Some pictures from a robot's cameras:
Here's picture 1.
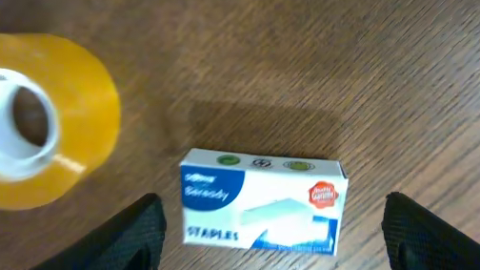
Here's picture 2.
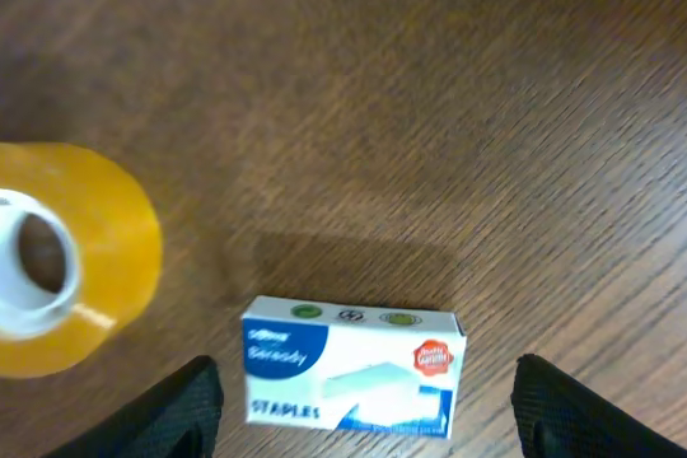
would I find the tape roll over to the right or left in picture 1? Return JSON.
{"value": "left"}

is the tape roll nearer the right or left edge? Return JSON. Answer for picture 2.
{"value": "left"}

